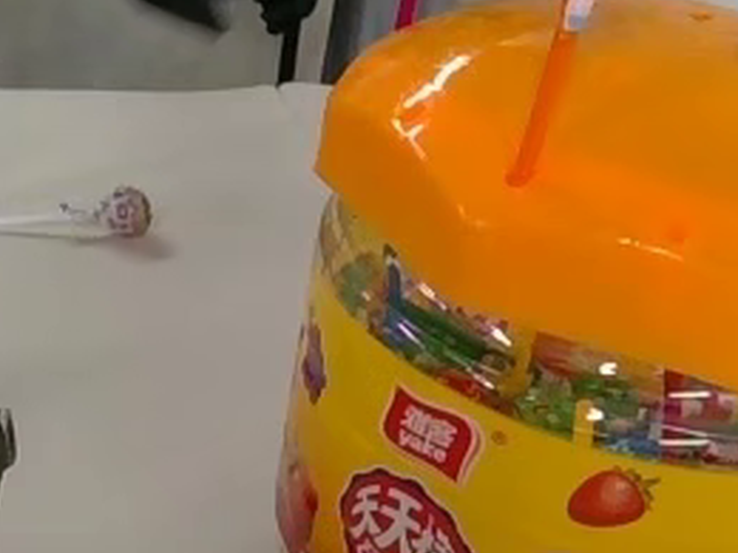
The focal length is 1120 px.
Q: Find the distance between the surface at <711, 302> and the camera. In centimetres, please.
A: 20.5 centimetres.
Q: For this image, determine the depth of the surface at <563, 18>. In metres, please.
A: 0.205 metres.
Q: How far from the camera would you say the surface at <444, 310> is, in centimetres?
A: 23.0 centimetres.
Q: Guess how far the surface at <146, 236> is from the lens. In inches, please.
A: 22.5 inches.
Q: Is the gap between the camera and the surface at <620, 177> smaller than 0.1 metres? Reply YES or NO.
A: NO.
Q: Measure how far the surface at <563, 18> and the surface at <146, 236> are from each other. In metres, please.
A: 0.396 metres.
